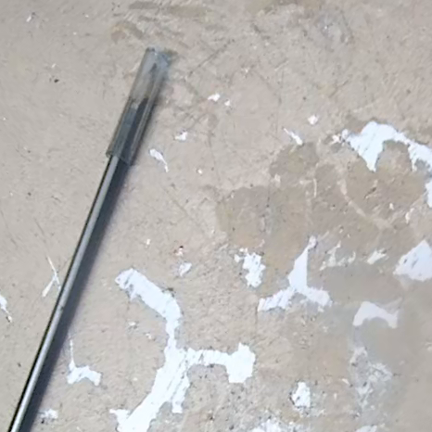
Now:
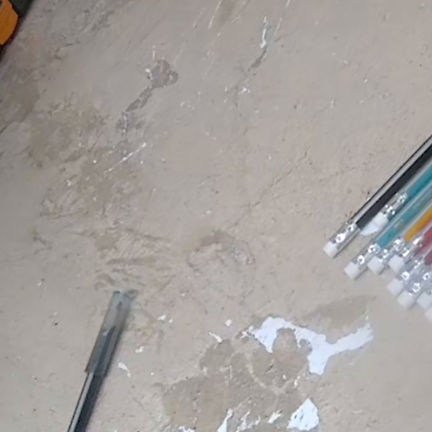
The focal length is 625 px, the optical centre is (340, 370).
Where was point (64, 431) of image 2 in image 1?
[76, 230]
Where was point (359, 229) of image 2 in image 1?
out of view
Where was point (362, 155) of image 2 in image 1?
out of view
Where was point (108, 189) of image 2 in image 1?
out of view
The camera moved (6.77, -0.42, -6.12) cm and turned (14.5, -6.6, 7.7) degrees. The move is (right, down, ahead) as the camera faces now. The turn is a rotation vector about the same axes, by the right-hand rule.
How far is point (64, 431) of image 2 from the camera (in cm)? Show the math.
Same point in image 1: (76, 230)
Lens distortion: small, but non-square pixels can throw off triangulation
Estimated depth ≈ 34.1 cm
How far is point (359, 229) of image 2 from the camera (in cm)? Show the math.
Same point in image 1: out of view, so can't triangulate
Estimated depth ≈ 30.4 cm
